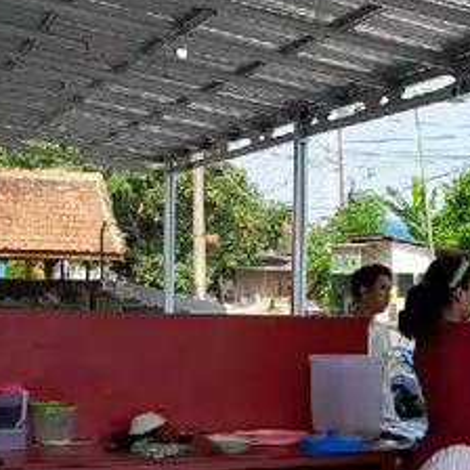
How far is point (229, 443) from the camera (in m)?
4.910
